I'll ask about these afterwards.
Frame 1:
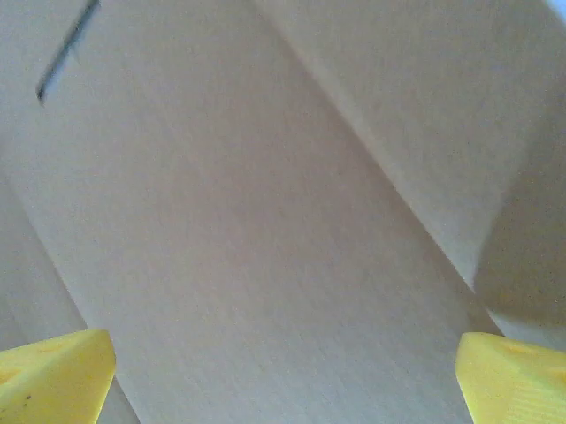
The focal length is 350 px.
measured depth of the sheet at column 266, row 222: 4.9 inches
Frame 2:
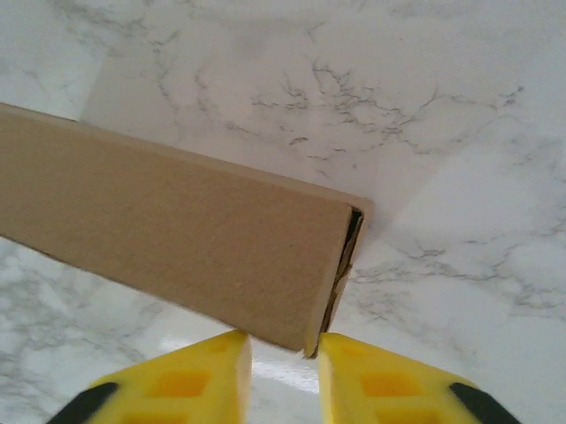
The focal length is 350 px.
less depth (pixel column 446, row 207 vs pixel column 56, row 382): pixel column 446, row 207
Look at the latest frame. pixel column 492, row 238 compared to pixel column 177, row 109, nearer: pixel column 492, row 238
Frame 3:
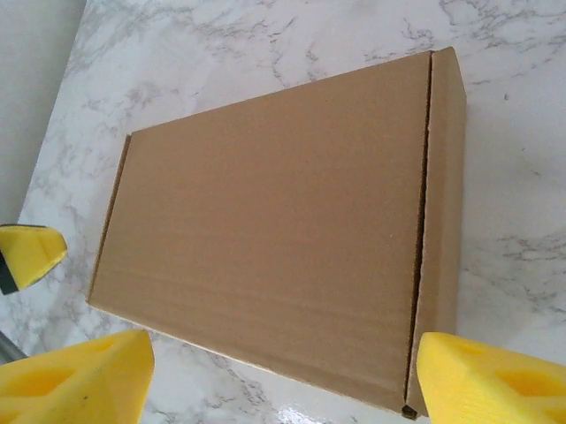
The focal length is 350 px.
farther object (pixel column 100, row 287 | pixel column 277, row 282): pixel column 100, row 287
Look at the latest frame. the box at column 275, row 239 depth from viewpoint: 7.5 inches
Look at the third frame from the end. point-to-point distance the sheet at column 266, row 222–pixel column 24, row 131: 5.6 inches
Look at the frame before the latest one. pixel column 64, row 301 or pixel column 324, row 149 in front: pixel column 324, row 149
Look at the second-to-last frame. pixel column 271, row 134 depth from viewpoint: 11.0 inches
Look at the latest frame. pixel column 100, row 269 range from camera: 11.7 inches
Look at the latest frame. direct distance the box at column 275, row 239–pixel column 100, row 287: 7.3 inches
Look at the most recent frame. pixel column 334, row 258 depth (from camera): 6.5 inches
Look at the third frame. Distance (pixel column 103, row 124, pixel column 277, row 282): 17.0 inches
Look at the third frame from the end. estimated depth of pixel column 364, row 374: 4.6 inches
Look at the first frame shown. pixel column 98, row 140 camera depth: 6.1 inches
